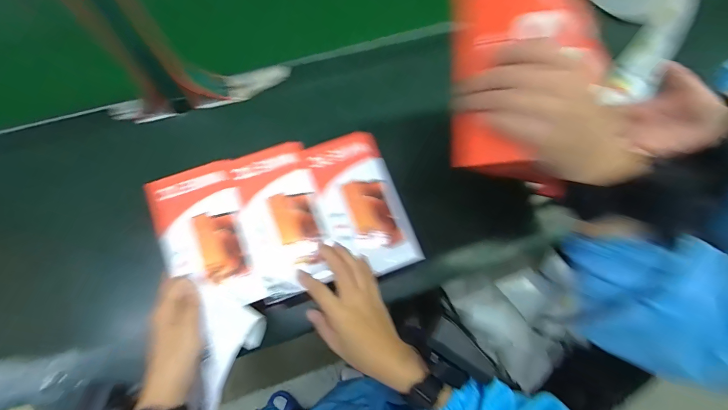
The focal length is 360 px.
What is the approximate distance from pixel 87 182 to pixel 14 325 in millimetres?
248

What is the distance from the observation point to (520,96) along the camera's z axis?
0.267 metres

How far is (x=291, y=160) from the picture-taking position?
0.450m

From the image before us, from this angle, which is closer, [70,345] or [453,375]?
[453,375]

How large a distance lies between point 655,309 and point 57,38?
104.7cm

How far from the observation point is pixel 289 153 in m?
0.451

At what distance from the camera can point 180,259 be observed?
40.8 centimetres

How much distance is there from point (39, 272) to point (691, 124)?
96.8cm

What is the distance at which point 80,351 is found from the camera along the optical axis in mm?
612

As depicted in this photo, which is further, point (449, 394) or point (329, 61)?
point (329, 61)

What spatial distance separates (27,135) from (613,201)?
1.002 meters

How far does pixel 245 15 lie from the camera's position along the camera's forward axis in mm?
682

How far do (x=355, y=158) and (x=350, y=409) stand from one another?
0.316 meters

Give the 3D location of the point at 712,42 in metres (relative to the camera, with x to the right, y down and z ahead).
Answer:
(0.667, -0.310, 0.681)

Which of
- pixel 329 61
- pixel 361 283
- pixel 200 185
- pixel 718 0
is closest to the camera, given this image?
pixel 361 283

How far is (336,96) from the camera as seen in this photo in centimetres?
56.9

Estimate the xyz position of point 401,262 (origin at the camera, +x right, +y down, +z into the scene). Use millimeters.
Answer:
(45, 68, 425)

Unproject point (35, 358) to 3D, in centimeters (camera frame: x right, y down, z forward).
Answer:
(-53.5, 25.0, 57.9)

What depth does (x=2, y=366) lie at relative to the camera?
0.554 meters

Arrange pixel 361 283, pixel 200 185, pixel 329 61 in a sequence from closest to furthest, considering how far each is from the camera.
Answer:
1. pixel 361 283
2. pixel 200 185
3. pixel 329 61

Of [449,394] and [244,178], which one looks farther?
[244,178]

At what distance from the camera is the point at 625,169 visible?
265mm

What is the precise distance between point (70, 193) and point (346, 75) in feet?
1.621
